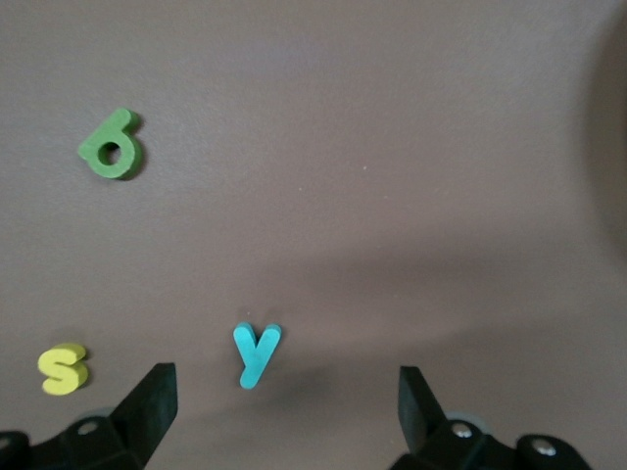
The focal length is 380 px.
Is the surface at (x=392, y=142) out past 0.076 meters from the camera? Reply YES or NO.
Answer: YES
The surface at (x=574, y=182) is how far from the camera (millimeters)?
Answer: Approximately 192 millimeters.
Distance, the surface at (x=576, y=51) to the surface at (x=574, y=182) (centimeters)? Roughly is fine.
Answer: Straight line: 6 centimeters.
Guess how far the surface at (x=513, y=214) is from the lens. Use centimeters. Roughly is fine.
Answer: That's 19 centimeters.
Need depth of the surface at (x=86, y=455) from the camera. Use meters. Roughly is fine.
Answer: Close to 0.09 meters.
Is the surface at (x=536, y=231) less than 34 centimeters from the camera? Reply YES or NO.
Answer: YES
